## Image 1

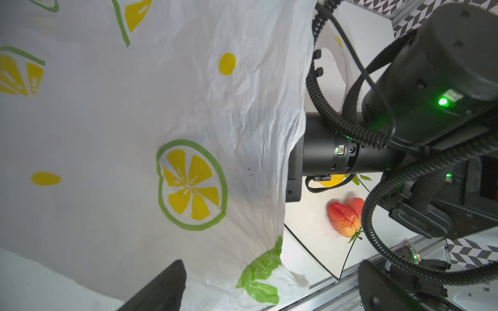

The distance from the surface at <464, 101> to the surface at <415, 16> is 87.8 cm.
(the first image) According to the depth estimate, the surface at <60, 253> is 22.7 cm from the camera.
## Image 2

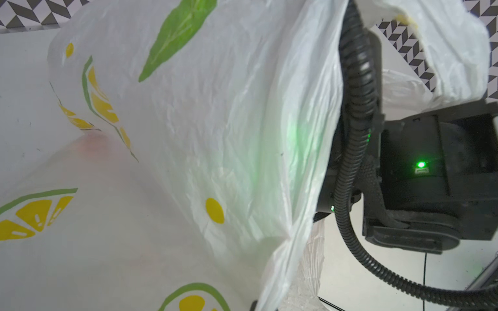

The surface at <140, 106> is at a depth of 12.0 cm.
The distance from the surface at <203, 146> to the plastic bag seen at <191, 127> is 1.0 cm.
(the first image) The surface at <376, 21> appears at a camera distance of 65.5 cm.
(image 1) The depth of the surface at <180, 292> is 8.8 cm.
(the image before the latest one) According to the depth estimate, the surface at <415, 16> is 65.9 cm from the camera.
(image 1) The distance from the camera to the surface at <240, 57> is 11.1 cm.
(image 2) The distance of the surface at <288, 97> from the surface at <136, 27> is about 10.4 cm.
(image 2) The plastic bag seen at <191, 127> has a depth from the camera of 9.8 cm.
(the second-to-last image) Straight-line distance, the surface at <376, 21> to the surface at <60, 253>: 102.2 cm.
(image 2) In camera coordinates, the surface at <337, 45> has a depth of 7.4 cm.
